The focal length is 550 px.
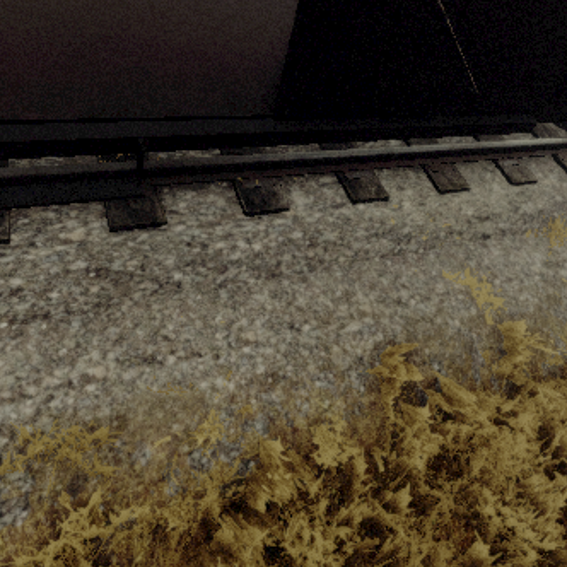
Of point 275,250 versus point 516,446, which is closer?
point 516,446

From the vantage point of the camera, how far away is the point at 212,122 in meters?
3.47

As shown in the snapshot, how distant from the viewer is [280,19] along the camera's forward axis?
14.6 ft

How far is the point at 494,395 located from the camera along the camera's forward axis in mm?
4728

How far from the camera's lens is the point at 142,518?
148 inches

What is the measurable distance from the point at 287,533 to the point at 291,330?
1.34m

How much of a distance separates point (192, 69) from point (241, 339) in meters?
1.96

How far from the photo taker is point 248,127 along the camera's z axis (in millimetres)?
3506

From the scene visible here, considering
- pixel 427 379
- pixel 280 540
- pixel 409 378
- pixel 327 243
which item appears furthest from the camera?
pixel 327 243

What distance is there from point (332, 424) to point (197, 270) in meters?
1.54

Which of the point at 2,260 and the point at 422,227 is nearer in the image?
the point at 2,260

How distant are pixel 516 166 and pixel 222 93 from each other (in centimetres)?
389

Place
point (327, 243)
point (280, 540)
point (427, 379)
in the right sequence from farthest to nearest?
point (327, 243) → point (427, 379) → point (280, 540)

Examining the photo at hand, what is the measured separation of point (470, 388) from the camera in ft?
15.2

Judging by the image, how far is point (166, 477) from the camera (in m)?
3.84

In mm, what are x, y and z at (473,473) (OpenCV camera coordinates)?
(1416, 1374, 4085)

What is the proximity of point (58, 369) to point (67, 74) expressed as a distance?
6.07ft

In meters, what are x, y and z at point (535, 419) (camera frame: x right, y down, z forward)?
(2.14, 1.14, 4.55)

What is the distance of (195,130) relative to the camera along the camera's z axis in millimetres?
3387

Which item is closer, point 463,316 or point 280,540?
point 280,540

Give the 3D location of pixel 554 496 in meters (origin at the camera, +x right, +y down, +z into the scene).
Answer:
(2.09, 1.62, 4.20)

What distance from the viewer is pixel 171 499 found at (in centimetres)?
386

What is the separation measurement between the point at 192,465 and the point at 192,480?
3.6 inches
